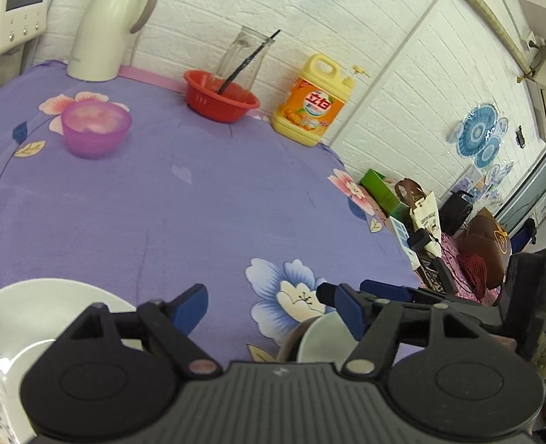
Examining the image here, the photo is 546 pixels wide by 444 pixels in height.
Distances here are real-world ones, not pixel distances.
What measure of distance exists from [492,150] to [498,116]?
23.4 centimetres

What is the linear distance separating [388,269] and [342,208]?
0.155 meters

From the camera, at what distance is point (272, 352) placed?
0.233m

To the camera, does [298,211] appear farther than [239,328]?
Yes

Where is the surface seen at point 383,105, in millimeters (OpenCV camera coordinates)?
(369, -394, 791)

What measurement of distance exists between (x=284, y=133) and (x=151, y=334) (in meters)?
0.660

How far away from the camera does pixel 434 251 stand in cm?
83.7

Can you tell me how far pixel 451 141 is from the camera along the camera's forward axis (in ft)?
3.212

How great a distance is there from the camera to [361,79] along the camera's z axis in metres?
0.711

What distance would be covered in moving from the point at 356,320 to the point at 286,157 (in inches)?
19.62

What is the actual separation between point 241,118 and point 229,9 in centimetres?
29.3

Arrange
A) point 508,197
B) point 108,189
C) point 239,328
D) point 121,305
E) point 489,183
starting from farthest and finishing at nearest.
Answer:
point 508,197
point 489,183
point 108,189
point 239,328
point 121,305

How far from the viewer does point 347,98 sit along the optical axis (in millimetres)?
630

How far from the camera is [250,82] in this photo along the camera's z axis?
0.528m

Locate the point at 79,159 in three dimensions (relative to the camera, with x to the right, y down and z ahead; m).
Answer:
(-0.243, -0.077, 0.266)

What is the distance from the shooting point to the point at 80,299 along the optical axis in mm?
138

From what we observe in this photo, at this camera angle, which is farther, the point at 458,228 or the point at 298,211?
the point at 458,228

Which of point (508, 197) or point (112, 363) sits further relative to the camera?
point (508, 197)

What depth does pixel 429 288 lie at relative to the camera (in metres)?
0.682

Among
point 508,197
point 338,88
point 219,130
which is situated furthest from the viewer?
point 508,197

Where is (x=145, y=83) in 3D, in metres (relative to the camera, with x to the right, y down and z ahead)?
(-0.300, -0.322, 0.518)

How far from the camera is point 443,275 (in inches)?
30.46

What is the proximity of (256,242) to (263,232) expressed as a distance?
2.6cm
